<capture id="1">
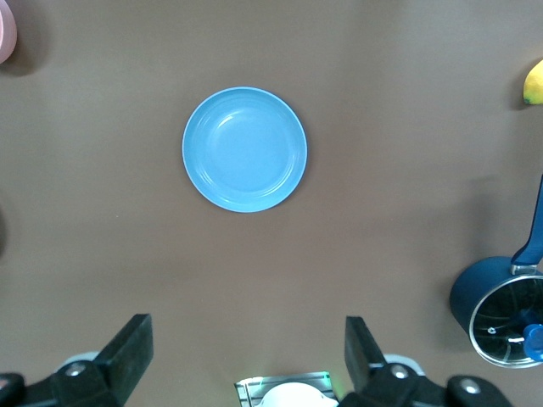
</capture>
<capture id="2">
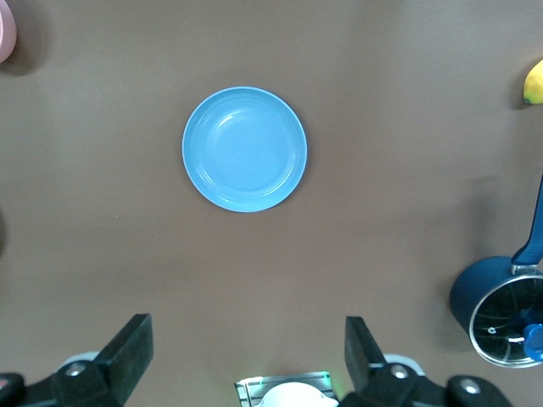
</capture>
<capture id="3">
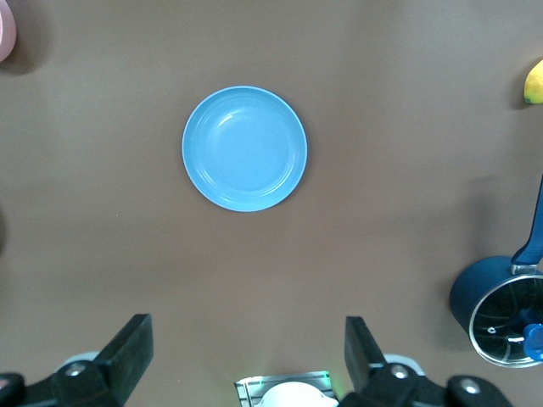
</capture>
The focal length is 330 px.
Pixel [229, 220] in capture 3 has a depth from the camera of 58.1 cm.
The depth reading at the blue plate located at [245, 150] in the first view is 54.1 cm.
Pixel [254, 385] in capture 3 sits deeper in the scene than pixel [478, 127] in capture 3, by 16.3 cm.
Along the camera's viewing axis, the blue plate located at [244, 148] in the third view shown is 54.0 cm out.
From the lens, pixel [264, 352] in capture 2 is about 65.6 cm away.
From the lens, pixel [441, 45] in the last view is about 48.8 cm away.
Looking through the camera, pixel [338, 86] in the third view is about 51.1 cm away.
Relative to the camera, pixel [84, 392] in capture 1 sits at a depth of 9.5 cm.
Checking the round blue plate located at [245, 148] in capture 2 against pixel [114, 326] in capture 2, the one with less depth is the round blue plate located at [245, 148] in capture 2.
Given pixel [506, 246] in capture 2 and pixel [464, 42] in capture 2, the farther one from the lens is pixel [506, 246] in capture 2.
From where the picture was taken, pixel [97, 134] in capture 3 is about 54.8 cm away.
